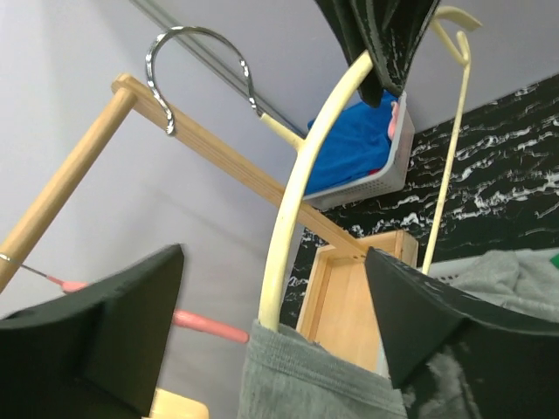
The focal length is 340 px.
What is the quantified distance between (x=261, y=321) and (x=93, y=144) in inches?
15.59

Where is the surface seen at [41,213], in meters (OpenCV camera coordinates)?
(-0.273, 0.001, 0.384)

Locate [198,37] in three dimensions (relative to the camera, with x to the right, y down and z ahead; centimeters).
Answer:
(-21.2, -45.4, 87.2)

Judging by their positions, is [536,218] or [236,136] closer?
[536,218]

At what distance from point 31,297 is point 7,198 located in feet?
0.574

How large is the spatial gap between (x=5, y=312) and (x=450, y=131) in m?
0.925

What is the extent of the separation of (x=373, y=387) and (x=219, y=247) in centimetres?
69.1

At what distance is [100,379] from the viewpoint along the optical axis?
0.079 m

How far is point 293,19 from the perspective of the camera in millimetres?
763

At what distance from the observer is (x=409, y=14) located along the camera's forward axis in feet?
0.671

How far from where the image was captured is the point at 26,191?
1.973 feet

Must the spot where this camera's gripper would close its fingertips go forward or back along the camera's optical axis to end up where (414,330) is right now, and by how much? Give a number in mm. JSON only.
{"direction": "back", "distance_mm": 48}

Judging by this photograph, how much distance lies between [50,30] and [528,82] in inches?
38.04

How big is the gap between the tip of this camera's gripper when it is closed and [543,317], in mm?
282

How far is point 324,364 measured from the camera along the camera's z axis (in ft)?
0.483

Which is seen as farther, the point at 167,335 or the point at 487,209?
the point at 487,209

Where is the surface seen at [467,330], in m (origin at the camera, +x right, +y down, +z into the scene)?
(0.041, 0.026, 0.073)

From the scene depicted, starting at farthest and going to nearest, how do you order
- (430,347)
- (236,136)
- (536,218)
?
(236,136) > (536,218) > (430,347)

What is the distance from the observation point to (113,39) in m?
0.763

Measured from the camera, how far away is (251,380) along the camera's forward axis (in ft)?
0.456

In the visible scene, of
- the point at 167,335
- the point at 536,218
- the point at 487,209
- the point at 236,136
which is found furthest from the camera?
the point at 236,136

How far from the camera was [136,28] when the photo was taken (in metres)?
0.805

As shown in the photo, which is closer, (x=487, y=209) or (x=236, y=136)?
(x=487, y=209)

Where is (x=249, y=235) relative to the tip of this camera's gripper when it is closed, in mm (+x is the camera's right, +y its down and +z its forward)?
(-79, 39, 733)

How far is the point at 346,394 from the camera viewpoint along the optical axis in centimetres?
15.0

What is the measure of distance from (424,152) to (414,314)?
76.8 cm

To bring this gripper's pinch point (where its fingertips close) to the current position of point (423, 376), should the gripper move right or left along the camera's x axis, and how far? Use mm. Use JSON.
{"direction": "right", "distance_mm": 42}
